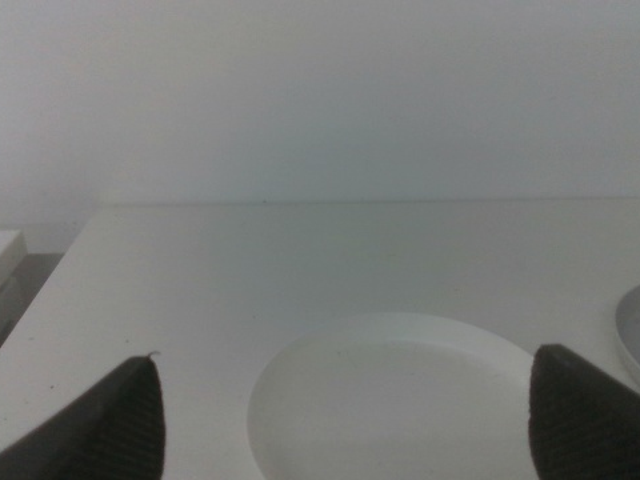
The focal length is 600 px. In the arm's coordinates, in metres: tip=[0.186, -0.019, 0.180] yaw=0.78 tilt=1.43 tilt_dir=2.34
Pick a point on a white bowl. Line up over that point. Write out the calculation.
White bowl: at (394, 399)
Going straight down, the gripper lands: below the picture
Gap right in the picture ~ 0.047 m
Gap up in the picture ~ 0.193 m
Picture right, in the arm's axes = (cos(yaw), sin(yaw)) = (cos(0.78), sin(0.78)) = (0.711, 0.703)
Picture up, in the arm's axes = (-sin(yaw), cos(yaw)) = (-0.703, 0.711)
Move = gap right * picture right + gap up * picture up = 0.047 * (0.711, 0.703) + 0.193 * (-0.703, 0.711) = (-0.102, 0.170) m
Target = tip + move = (0.186, -0.019) + (-0.102, 0.170) = (0.084, 0.151) m
Distance to move = sqrt((-0.102)**2 + 0.170**2) = 0.198 m
Lined up before the move (within 0.02 m)? 0.198 >= 0.02, so no
